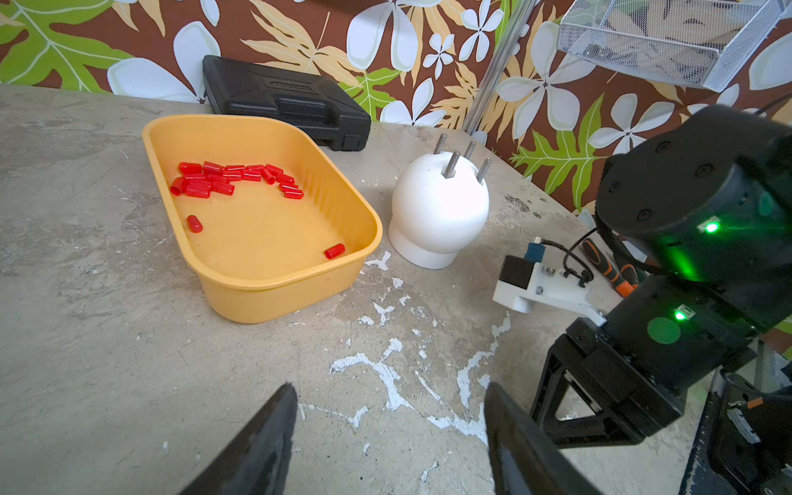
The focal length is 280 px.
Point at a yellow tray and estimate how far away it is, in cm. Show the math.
Pixel: (260, 263)
Opposite edges: (175, 233), (340, 172)
Span in the image = √((340 - 175)² + (233 - 172)²) = 176 px
Actual span ≈ 16.9 cm
Depth = focal length · actual span / span in the image = 280 · 16.9 / 176 = 26.9 cm
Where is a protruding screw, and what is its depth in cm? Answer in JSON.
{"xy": [455, 157], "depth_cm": 28.5}
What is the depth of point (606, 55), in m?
0.549
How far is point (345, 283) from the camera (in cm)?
26.3
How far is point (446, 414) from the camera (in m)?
0.232
